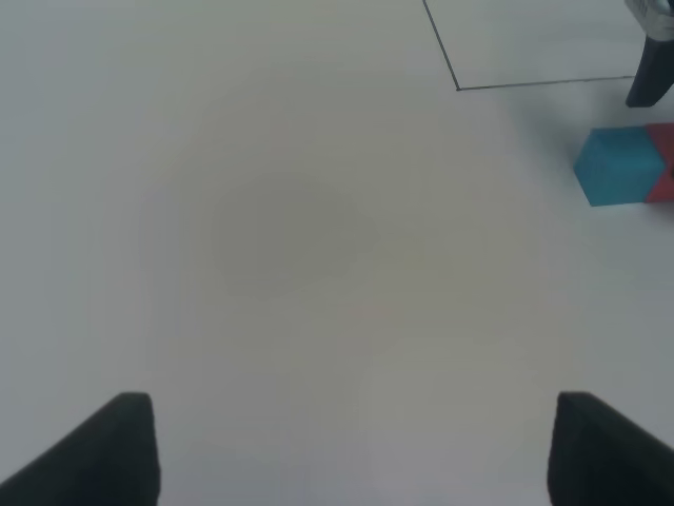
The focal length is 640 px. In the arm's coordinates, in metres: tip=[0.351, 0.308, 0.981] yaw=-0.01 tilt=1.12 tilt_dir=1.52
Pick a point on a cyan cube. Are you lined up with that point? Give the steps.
Cyan cube: at (620, 164)
Where the gripper would land if it went straight down: below the image
Offset right in the image ~ 0.199 m
Offset up in the image ~ 0.272 m
Image right, in the arm's axes = (cos(yaw), sin(yaw)) = (cos(-0.01), sin(-0.01)) = (1.000, -0.010)
Image up, in the arm's axes = (-sin(yaw), cos(yaw)) = (0.010, 1.000)
Move = offset right * image right + offset up * image up = 0.199 * (1.000, -0.010) + 0.272 * (0.010, 1.000) = (0.202, 0.270) m
New position = tip + move = (0.351, 0.308) + (0.202, 0.270) = (0.553, 0.578) m
Length of the move = sqrt(0.202**2 + 0.270**2) = 0.337 m
Lined up (within 0.02 m)? 0.337 >= 0.02, so no
